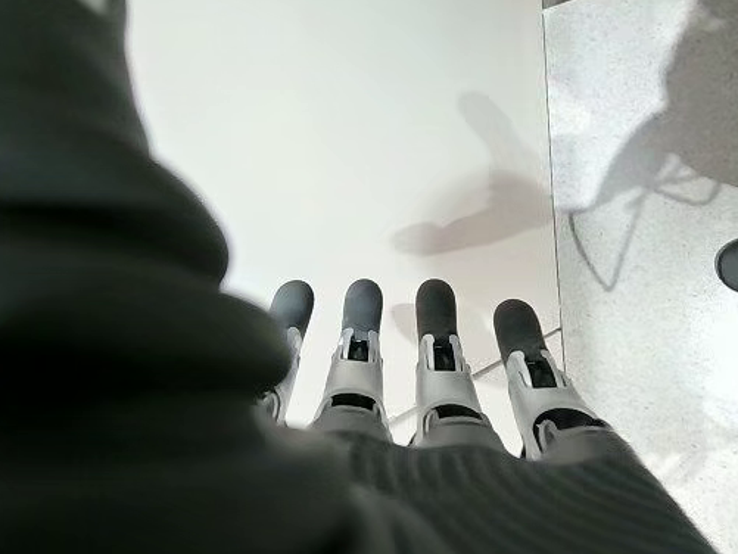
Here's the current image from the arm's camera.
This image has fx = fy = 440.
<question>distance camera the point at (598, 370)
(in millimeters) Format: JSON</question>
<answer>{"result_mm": 505}</answer>
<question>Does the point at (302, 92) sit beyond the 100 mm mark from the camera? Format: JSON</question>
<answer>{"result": true}</answer>
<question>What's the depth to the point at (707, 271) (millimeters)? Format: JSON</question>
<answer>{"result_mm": 450}</answer>
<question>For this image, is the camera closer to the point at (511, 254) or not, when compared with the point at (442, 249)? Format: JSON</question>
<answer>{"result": false}</answer>
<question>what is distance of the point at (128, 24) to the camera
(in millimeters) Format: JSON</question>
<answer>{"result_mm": 129}</answer>
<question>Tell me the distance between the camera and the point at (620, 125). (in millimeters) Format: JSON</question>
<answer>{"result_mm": 489}</answer>
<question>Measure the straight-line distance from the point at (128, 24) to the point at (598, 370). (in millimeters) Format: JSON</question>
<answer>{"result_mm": 535}</answer>
